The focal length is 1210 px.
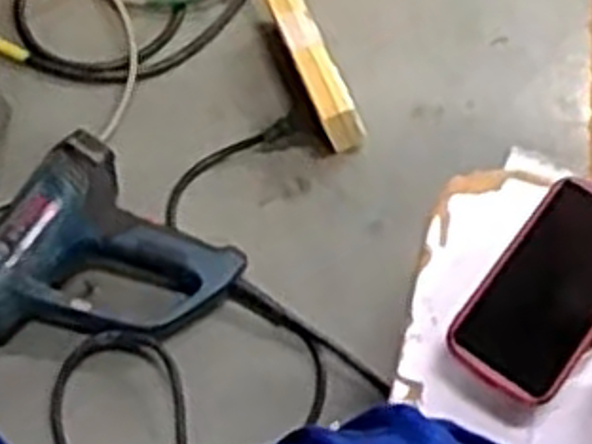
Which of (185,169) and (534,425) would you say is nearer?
(534,425)

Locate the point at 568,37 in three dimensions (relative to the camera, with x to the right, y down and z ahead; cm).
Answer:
(27.1, -18.4, 120.5)

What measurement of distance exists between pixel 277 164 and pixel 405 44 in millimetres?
190

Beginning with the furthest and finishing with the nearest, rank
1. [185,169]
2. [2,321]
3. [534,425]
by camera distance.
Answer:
[185,169]
[2,321]
[534,425]

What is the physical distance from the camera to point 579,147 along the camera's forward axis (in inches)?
44.96

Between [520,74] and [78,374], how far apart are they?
0.511 meters

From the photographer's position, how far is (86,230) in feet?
3.367

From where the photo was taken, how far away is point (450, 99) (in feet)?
3.823

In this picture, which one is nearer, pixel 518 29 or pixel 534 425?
pixel 534 425

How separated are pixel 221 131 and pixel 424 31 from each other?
0.780 ft

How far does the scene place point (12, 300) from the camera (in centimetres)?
99.8

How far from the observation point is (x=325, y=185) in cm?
112.1

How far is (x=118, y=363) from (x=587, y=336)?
0.406 m

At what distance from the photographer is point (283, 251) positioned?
3.561ft

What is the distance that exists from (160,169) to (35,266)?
0.163 metres

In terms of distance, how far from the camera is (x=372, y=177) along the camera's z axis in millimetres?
1126

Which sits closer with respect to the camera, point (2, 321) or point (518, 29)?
point (2, 321)

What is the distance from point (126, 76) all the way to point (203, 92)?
78mm

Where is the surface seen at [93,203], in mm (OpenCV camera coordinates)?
(-174, -16, 1032)

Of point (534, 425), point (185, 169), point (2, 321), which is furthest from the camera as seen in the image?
point (185, 169)

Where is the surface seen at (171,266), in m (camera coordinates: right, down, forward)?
(-0.107, 0.038, 1.033)

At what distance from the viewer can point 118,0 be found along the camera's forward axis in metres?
1.197

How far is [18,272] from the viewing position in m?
1.005
